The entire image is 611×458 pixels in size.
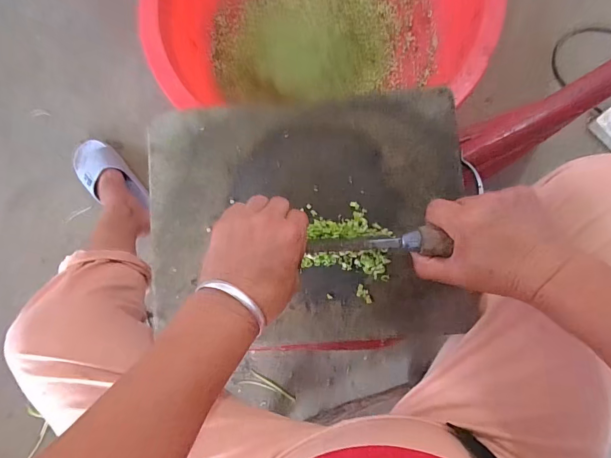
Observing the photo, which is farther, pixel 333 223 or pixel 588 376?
pixel 333 223

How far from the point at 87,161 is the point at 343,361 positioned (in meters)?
0.700

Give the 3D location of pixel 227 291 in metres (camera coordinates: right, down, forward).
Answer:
(-0.059, 0.047, 0.288)

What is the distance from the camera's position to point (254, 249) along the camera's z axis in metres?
0.301

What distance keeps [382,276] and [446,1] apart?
71.0cm

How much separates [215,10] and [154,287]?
29.36 inches

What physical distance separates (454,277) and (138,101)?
0.882m

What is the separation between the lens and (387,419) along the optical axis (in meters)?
0.372

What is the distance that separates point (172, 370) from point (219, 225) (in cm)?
12.1

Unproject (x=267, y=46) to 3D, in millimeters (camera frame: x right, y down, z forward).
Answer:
(-85, -418, 863)

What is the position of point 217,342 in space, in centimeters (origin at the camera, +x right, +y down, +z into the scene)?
(-6.1, 7.9, 26.4)

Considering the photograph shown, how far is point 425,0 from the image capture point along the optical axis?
2.775ft

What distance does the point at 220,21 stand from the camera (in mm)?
894

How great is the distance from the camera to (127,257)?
2.033ft

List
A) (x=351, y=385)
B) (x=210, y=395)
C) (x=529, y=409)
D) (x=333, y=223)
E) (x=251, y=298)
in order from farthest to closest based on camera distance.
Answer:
(x=351, y=385), (x=333, y=223), (x=529, y=409), (x=251, y=298), (x=210, y=395)

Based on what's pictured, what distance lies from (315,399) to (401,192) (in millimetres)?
534

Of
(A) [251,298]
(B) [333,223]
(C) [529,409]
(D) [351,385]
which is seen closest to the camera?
(A) [251,298]

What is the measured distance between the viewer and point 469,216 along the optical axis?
30.2cm

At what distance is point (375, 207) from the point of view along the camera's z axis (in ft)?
1.381

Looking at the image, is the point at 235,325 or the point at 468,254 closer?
the point at 235,325

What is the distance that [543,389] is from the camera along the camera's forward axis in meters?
0.322

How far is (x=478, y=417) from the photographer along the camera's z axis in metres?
0.353

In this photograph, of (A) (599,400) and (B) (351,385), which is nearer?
(A) (599,400)
